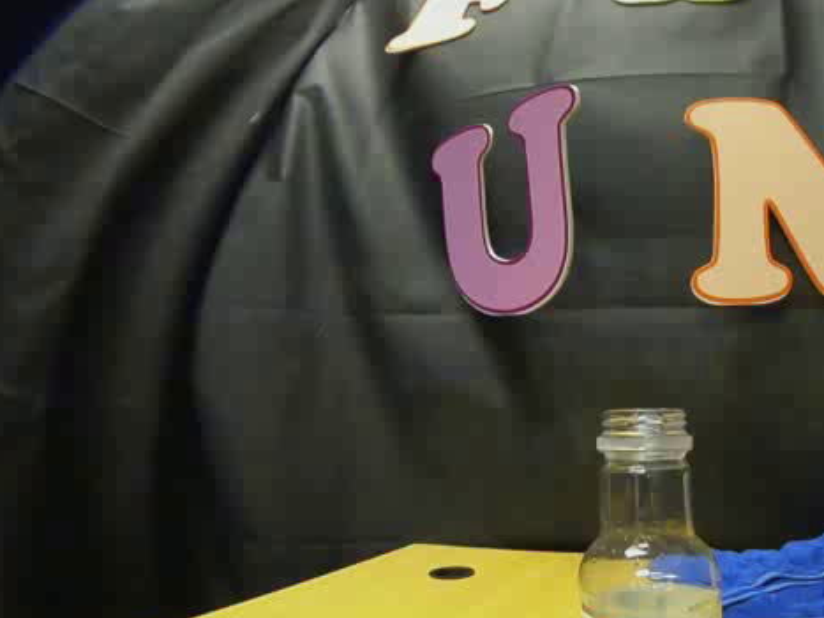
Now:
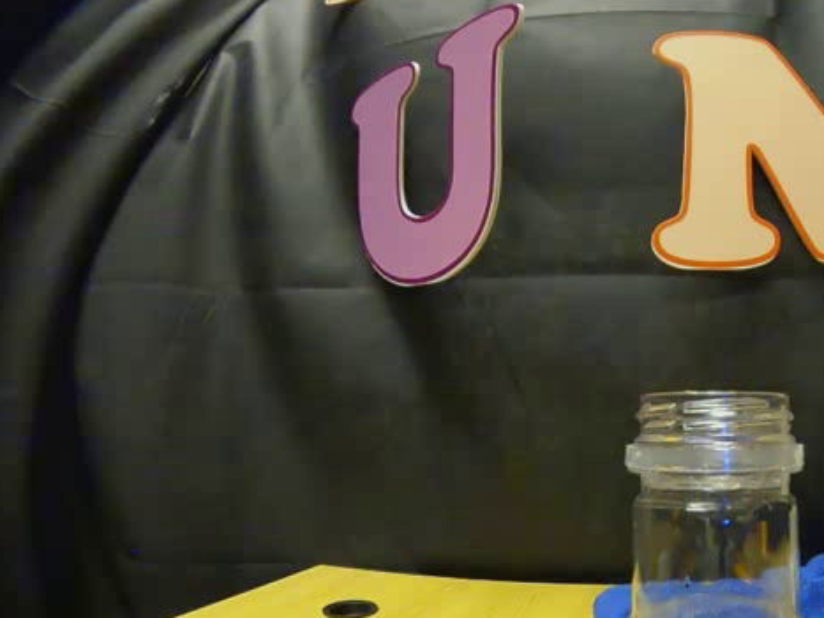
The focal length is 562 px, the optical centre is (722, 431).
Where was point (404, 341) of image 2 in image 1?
[492, 359]
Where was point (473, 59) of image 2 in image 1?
[541, 130]
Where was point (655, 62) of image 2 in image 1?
[687, 127]
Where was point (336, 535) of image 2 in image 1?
[434, 520]
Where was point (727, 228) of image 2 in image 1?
[750, 271]
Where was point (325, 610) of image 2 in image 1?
[430, 573]
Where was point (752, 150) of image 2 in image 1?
[768, 204]
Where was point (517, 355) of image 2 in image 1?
[588, 372]
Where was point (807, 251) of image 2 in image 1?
[814, 287]
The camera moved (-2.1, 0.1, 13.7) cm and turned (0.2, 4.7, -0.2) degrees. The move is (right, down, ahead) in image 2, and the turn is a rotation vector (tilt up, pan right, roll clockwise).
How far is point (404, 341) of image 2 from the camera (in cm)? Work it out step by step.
Same point in image 1: (492, 359)
Lens distortion: too large to triangulate
Depth ≈ 45.5 cm
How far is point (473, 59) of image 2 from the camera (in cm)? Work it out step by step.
Same point in image 1: (541, 130)
Lens distortion: too large to triangulate
Depth ≈ 35.1 cm
